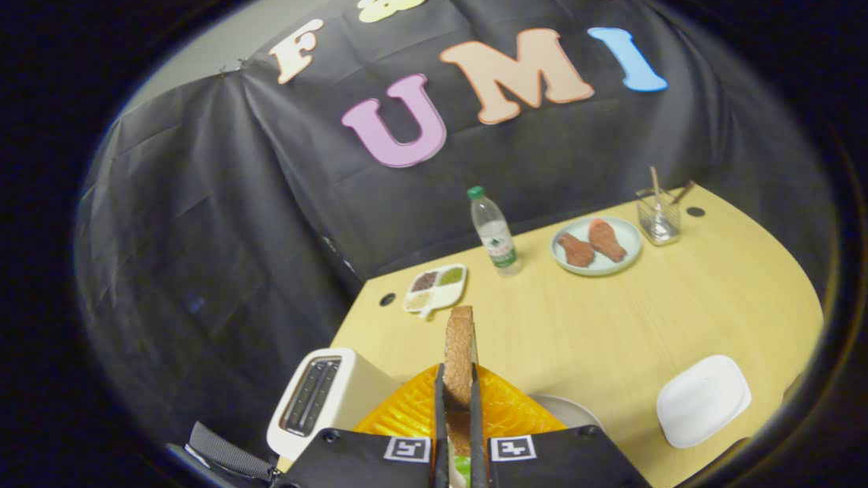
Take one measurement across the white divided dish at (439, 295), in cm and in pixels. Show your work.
True span ≈ 17.6 cm
Opposite edges: (403, 304), (466, 274)
Apparent span = √((466 − 403)² + (304 − 274)²) = 70 px
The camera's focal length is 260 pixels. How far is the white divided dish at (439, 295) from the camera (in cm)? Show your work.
Distance = focal length × true span / apparent span = 260 × 17.6 / 70 = 65.4 cm
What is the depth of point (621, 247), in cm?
48.5
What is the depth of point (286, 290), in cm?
78.1
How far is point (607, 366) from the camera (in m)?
0.31
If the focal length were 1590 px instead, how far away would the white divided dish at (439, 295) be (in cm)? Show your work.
Distance = focal length × true span / apparent span = 1590 × 17.6 / 70 = 399.8 cm
